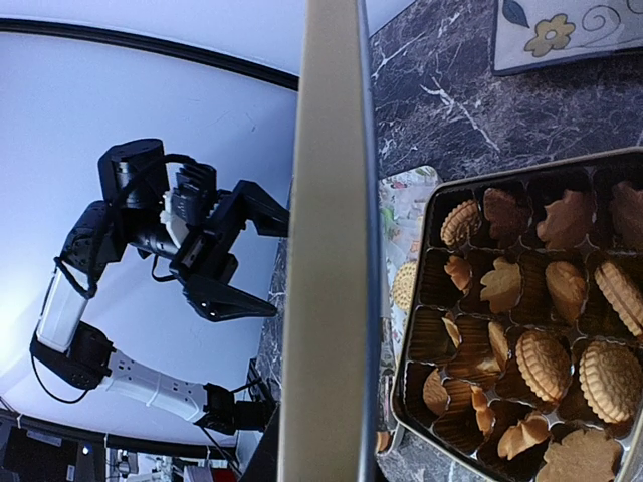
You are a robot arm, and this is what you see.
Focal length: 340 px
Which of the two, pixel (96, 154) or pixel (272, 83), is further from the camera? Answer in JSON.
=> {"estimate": "pixel (272, 83)"}
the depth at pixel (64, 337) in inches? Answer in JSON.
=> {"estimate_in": 15.4}
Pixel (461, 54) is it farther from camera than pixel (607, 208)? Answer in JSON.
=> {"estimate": true}
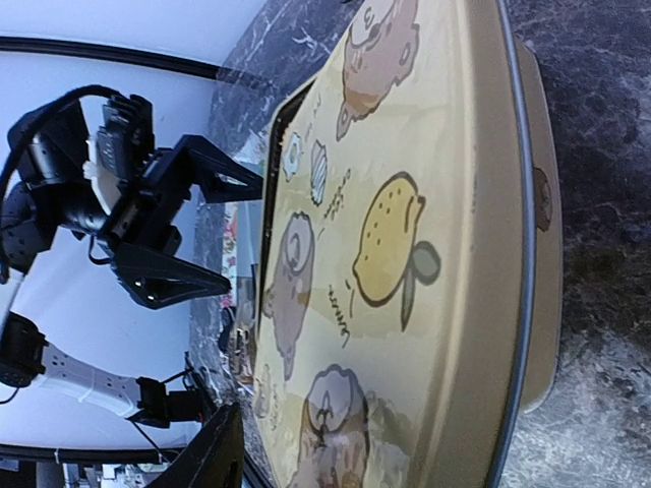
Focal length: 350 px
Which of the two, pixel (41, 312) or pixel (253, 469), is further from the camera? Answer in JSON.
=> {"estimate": "pixel (41, 312)"}
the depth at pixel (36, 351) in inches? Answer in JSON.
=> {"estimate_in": 14.7}
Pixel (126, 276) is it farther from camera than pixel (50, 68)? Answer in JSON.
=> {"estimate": false}
